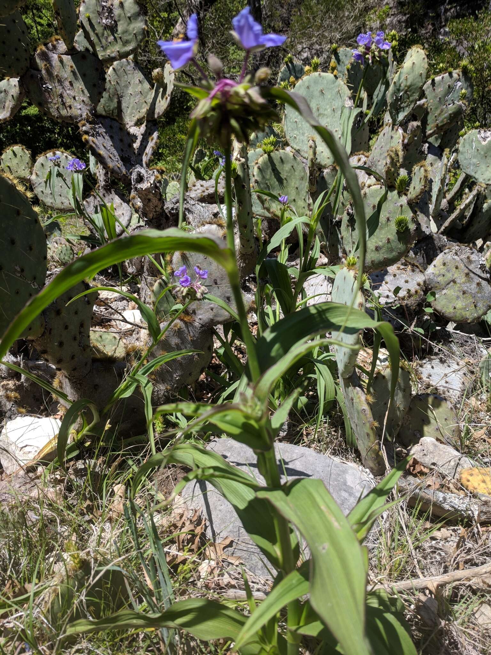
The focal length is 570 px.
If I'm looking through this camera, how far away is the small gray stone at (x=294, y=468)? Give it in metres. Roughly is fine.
The depth is 0.81 metres.
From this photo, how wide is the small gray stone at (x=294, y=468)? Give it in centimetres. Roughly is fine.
25 centimetres
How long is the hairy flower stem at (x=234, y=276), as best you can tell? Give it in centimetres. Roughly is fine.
Roughly 18 centimetres.
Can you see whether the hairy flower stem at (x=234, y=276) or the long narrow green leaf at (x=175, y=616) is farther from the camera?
I think the long narrow green leaf.
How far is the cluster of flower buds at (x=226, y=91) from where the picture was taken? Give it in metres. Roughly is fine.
Looks like 0.37 metres.
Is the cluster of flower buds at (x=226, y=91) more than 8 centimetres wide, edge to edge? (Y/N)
N
